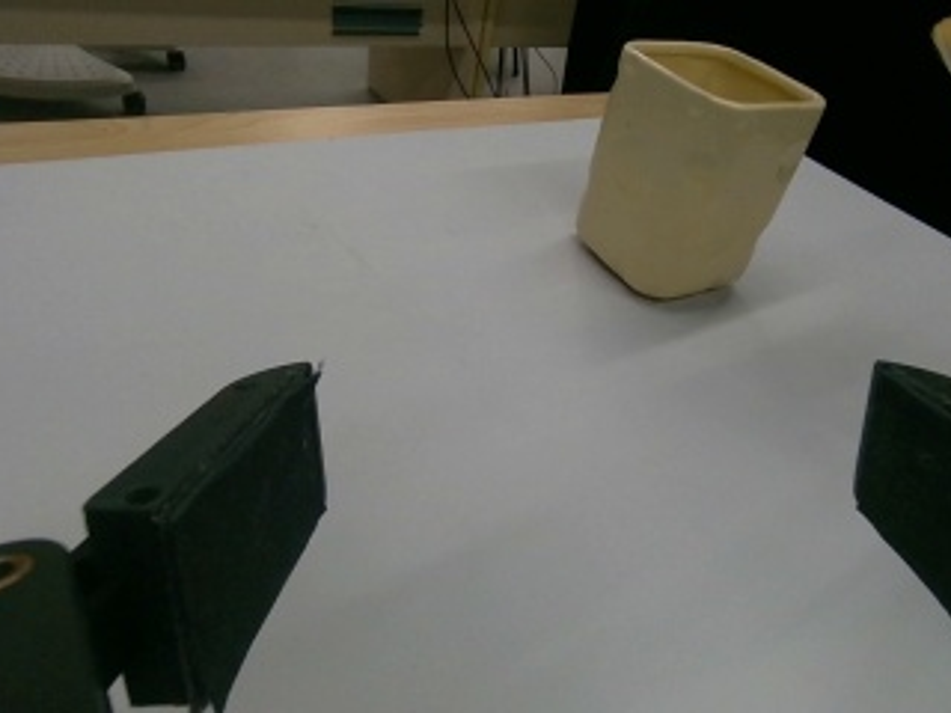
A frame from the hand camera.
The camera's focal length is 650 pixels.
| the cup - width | 93 mm |
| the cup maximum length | 134 mm |
